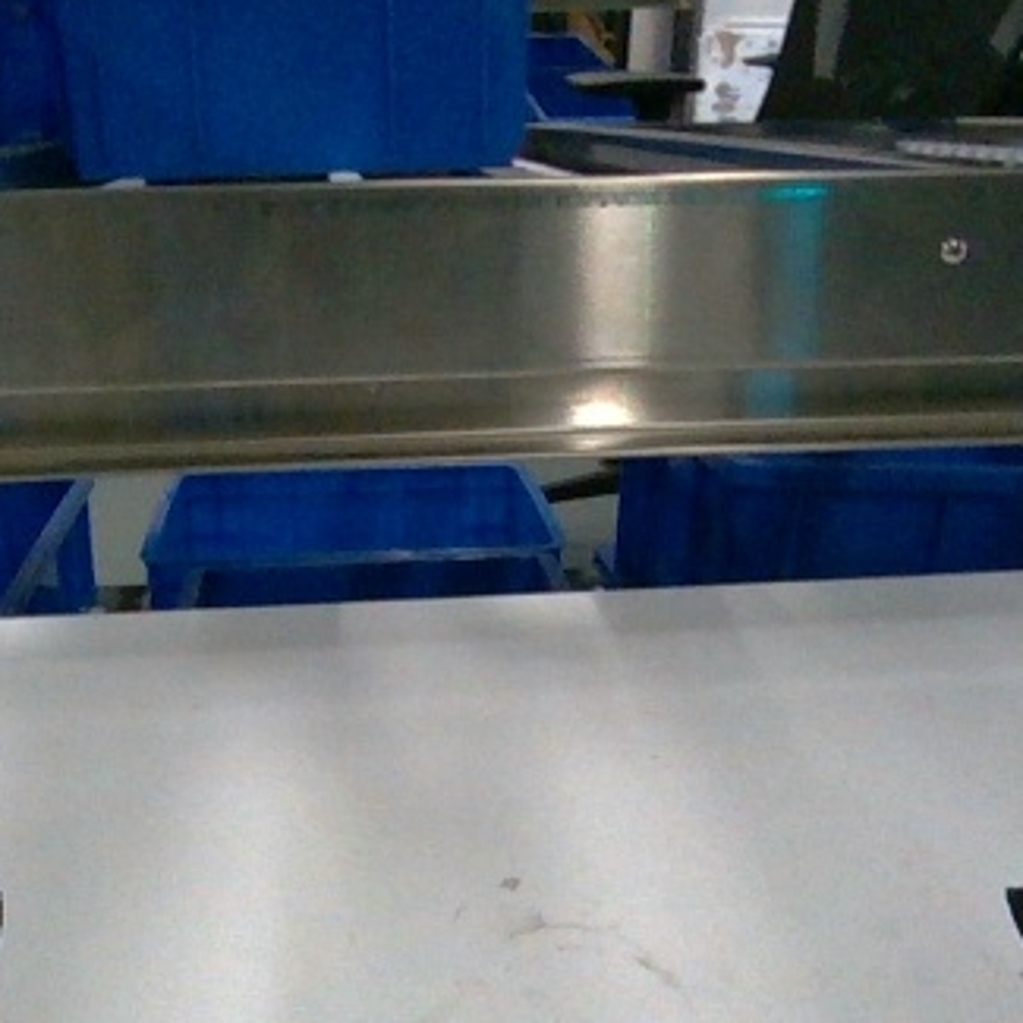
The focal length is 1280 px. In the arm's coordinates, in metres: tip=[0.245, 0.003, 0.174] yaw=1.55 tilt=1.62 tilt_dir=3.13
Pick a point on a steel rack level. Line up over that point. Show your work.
Steel rack level: at (332, 322)
Where the gripper would land: below the image
Error right in the image ≈ -0.041 m
Error up in the image ≈ 0.361 m
Image right, in the arm's axes = (cos(yaw), sin(yaw)) = (cos(1.55), sin(1.55)) = (0.021, 1.000)
Image up, in the arm's axes = (-sin(yaw), cos(yaw)) = (-1.000, 0.021)
Move = error right × image right + error up × image up = -0.041 × (0.021, 1.000) + 0.361 × (-1.000, 0.021) = (-0.362, -0.033) m
New position = tip + move = (0.245, 0.003) + (-0.362, -0.033) = (-0.117, -0.030) m
Length of the move = √((-0.362)² + (-0.033)²) = 0.364 m
Lined up to begin with (within 0.02 m)? 0.364 ≥ 0.02, so no
